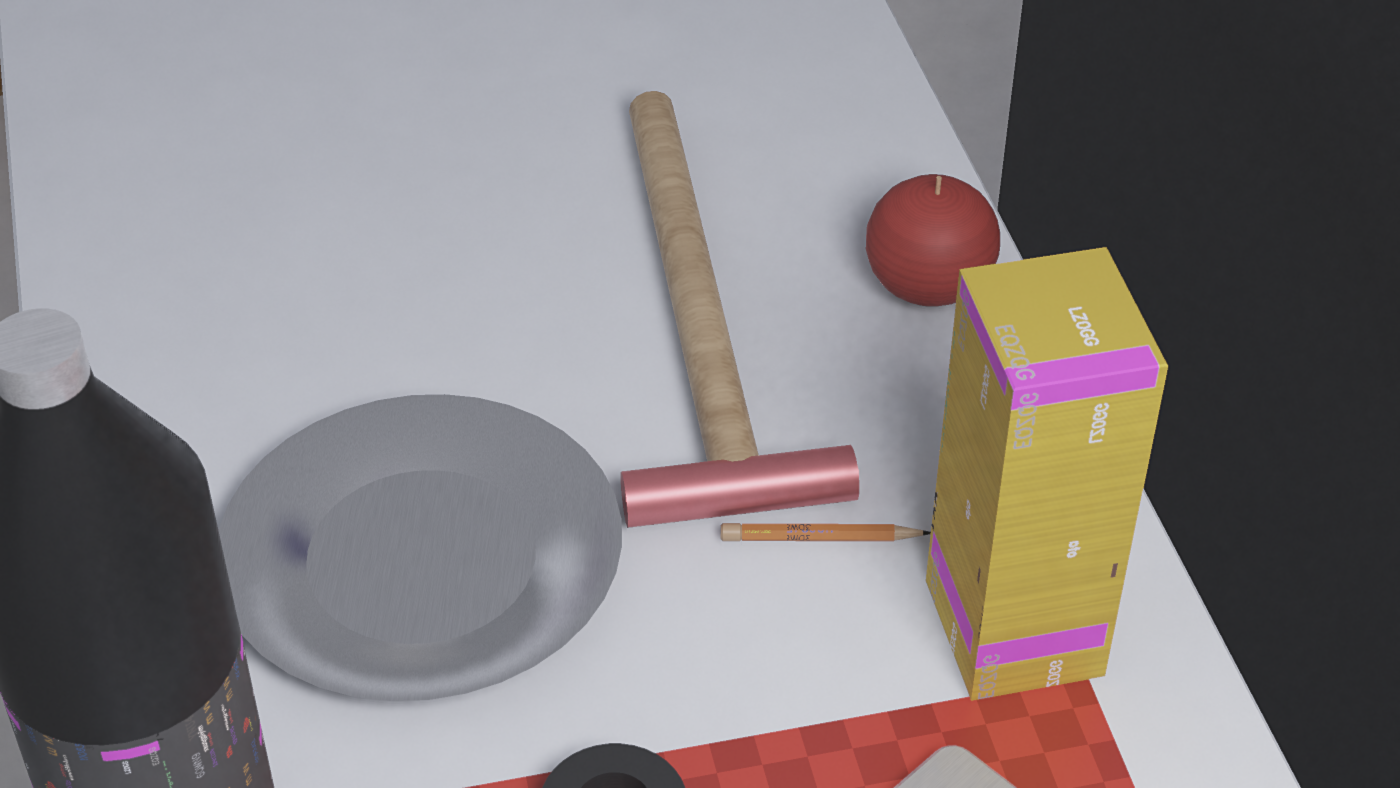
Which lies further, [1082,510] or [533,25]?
[533,25]

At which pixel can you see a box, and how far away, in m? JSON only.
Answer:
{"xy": [1040, 468], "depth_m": 0.932}

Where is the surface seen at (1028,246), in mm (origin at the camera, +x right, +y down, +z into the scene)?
(255, -114, 1818)

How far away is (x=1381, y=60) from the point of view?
3.989 ft

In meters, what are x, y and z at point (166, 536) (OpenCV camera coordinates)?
(-0.178, 0.048, 0.783)

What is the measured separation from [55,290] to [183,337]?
0.080 m

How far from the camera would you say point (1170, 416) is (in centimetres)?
159.1

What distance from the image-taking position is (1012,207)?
72.42 inches

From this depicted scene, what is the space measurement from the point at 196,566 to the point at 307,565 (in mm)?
285

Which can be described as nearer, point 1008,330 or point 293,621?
point 1008,330

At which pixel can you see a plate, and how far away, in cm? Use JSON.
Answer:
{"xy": [420, 547], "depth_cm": 109.3}

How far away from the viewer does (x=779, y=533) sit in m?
1.096

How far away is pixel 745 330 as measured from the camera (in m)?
1.202

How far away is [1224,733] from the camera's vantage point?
102.4 centimetres

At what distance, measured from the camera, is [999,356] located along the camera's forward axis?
90.9 centimetres

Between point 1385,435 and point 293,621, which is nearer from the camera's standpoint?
point 293,621

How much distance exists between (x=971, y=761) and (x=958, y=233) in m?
0.294

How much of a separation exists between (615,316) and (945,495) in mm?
255

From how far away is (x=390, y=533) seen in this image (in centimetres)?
109.9
